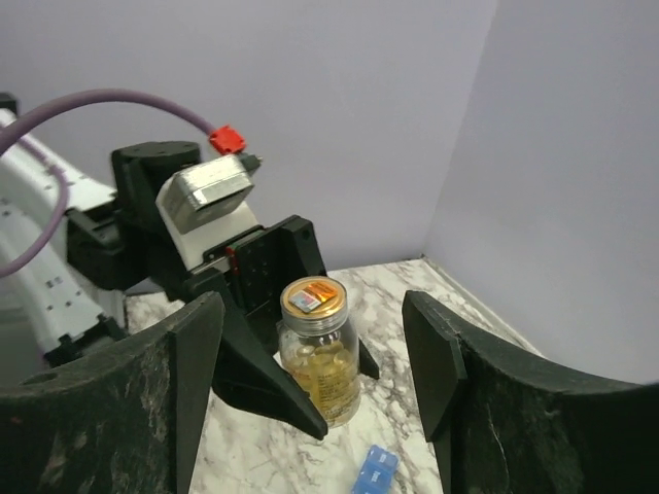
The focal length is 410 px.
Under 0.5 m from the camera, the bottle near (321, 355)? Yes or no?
Yes.
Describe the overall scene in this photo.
A black robotic gripper with a purple cable is beside a clear jar of yellowish contents, above a white marbled surface. Two dark gripper fingers frame the view at the bottom, and a small blue object lies on the surface. Plain grey walls fill the background.
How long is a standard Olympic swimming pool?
50 metres
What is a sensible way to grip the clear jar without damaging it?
Gently around its sides, keeping it upright.
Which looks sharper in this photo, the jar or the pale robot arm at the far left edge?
The jar looks sharper, while the pale arm at the far left is blurred.
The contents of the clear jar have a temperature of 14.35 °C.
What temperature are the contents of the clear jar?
The contents of the clear jar are at 14.35 °C.
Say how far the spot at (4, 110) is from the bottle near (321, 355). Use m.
Measured in 3D, the distance from the spot at (4, 110) to the bottle near (321, 355) is 0.427 m.
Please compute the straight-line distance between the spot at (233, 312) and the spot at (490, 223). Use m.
As the crow flies, the spot at (233, 312) to the spot at (490, 223) is 0.788 m.
